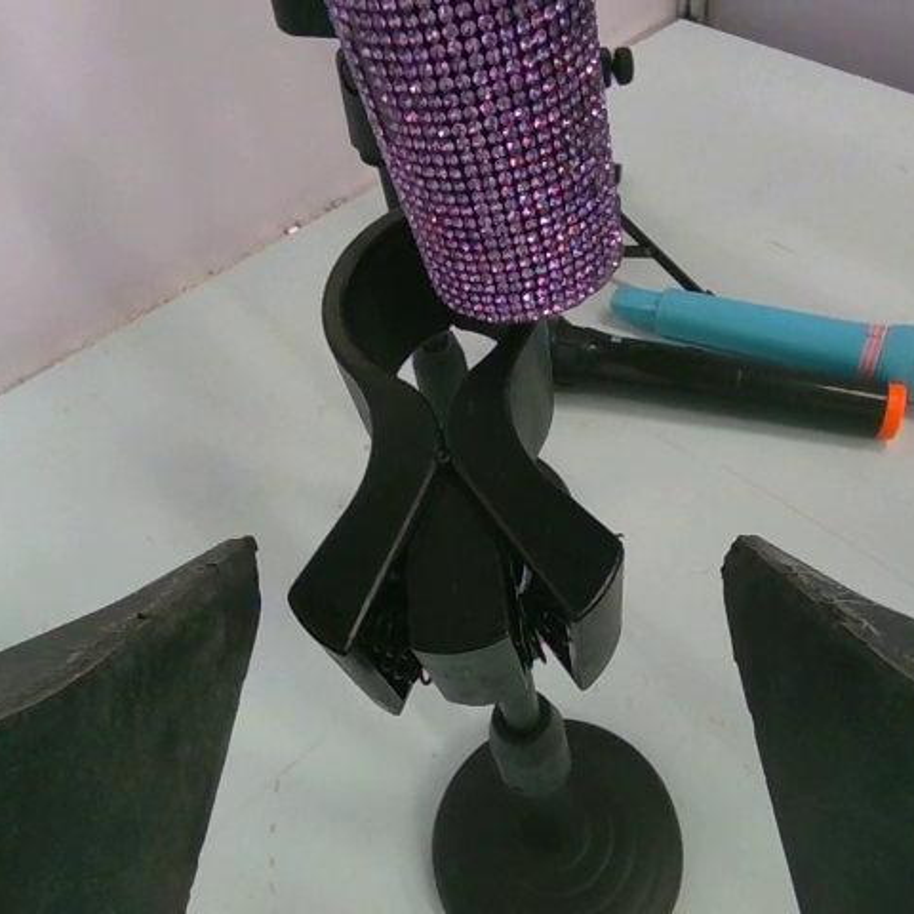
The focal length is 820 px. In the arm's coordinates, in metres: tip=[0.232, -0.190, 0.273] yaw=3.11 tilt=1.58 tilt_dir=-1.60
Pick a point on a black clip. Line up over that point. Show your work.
Black clip: at (461, 570)
Where the gripper would land: (490, 562)
Offset right in the picture ≈ -0.003 m
Offset up in the picture ≈ -0.009 m
Picture right, in the arm's axes = (cos(yaw), sin(yaw)) = (cos(3.11), sin(3.11)) = (-1.000, 0.032)
Picture up, in the arm's axes = (-sin(yaw), cos(yaw)) = (-0.032, -1.000)
Move = offset right · picture right + offset up · picture up = -0.003 · (-1.000, 0.032) + (-0.009) · (-0.032, -1.000) = (0.003, 0.009) m
Goal = tip + move = (0.232, -0.190) + (0.003, 0.009) = (0.235, -0.181) m
Distance to move = √(0.003² + 0.009²) = 0.009 m
Lined up before the move (within 0.02 m)? 0.009 < 0.02, so yes
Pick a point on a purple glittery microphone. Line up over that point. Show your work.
Purple glittery microphone: at (478, 77)
Where the gripper would land: (490, 562)
Offset right in the picture ≈ 0.008 m
Offset up in the picture ≈ 0.027 m
Picture right, in the arm's axes = (cos(yaw), sin(yaw)) = (cos(3.11), sin(3.11)) = (-1.000, 0.032)
Picture up, in the arm's axes = (-sin(yaw), cos(yaw)) = (-0.032, -1.000)
Move = offset right · picture right + offset up · picture up = 0.008 · (-1.000, 0.032) + 0.027 · (-0.032, -1.000) = (-0.009, -0.027) m
Goal = tip + move = (0.232, -0.190) + (-0.009, -0.027) = (0.223, -0.217) m
Distance to move = √((-0.009)² + (-0.027)²) = 0.028 m
Lined up before the move (within 0.02 m)? 0.028 ≥ 0.02, so no
